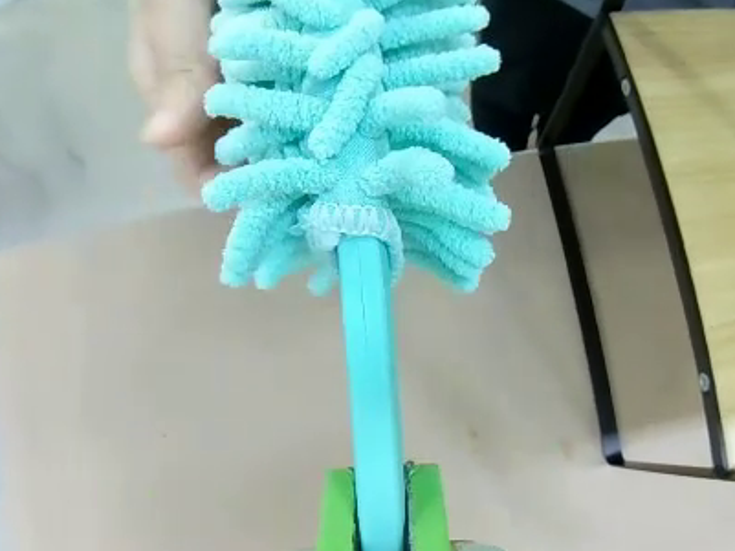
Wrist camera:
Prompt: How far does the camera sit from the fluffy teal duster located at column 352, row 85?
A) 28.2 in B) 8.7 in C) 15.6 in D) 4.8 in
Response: D

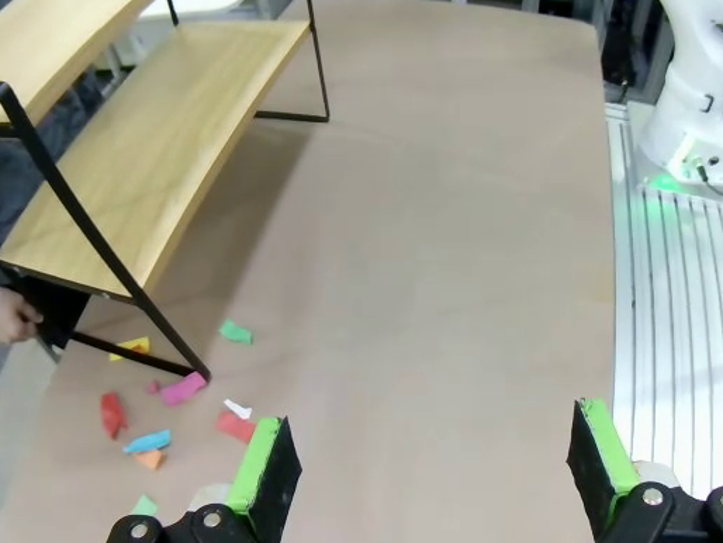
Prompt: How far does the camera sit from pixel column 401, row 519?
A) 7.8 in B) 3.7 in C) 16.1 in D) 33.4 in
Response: C

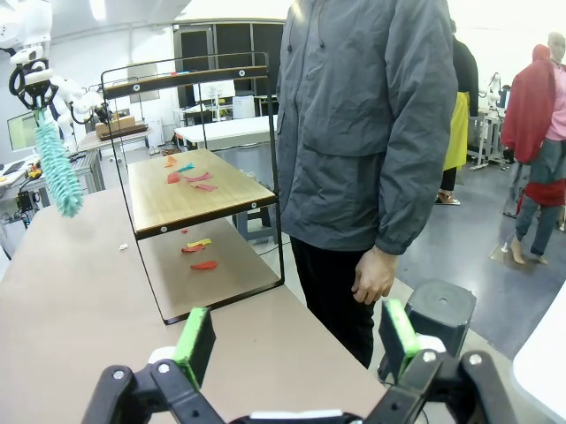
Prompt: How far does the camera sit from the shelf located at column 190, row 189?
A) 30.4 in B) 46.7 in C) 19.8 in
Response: C

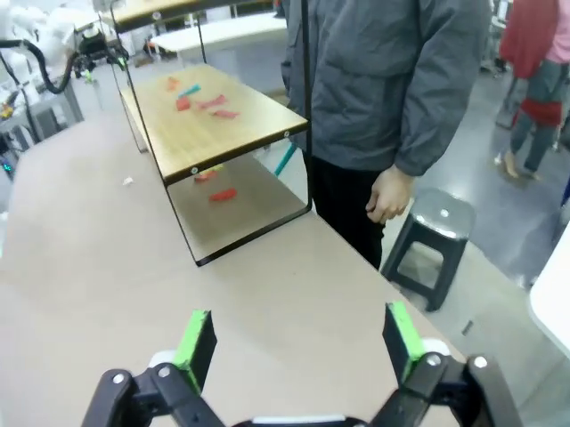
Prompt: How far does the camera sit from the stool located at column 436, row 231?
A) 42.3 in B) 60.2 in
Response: A

